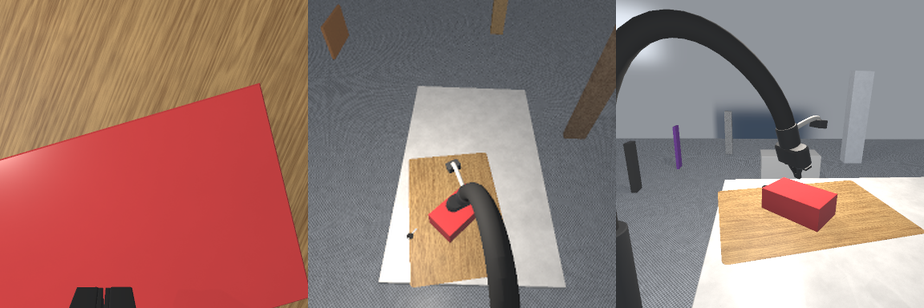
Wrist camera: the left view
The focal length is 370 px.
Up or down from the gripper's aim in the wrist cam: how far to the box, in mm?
up by 4 mm
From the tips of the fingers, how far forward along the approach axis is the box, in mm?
49 mm
